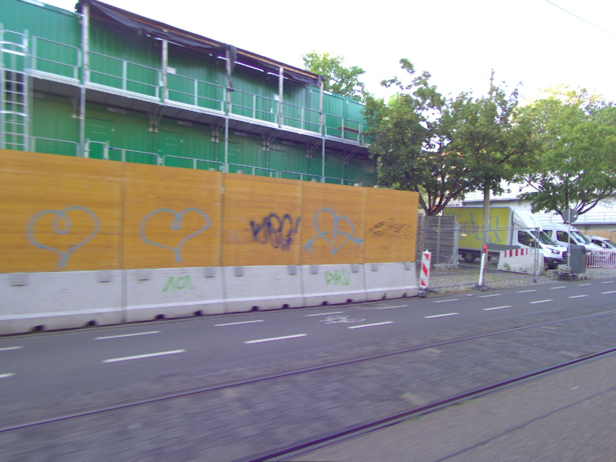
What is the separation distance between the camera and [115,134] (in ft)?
43.9

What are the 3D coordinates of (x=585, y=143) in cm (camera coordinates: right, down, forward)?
(1669, -505, 2317)

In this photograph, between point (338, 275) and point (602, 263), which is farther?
point (602, 263)

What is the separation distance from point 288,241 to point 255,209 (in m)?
1.15

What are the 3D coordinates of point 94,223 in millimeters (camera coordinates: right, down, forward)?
(-4013, -138, 7027)

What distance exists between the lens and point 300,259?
939 centimetres

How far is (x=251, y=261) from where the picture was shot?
8.73 m

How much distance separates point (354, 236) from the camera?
10.3 m

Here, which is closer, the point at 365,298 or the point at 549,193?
the point at 365,298

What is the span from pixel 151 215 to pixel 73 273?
5.62 ft

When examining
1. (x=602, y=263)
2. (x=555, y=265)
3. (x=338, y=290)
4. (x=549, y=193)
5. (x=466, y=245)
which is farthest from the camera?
(x=549, y=193)

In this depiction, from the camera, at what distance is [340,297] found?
32.4ft

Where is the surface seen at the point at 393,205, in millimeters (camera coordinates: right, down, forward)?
(2448, -698, 10958)

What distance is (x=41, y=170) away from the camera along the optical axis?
6553mm

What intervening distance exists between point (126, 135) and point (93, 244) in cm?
792

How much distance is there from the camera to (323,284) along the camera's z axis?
969cm

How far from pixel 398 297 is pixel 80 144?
10.7 meters

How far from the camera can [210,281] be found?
816cm

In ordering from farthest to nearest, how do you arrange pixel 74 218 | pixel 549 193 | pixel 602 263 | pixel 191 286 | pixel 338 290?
pixel 549 193 > pixel 602 263 > pixel 338 290 > pixel 191 286 > pixel 74 218

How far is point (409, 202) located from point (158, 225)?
7076 millimetres

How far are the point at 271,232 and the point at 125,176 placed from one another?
3352 mm

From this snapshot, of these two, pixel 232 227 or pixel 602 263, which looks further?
pixel 602 263

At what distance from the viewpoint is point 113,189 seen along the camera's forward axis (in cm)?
716
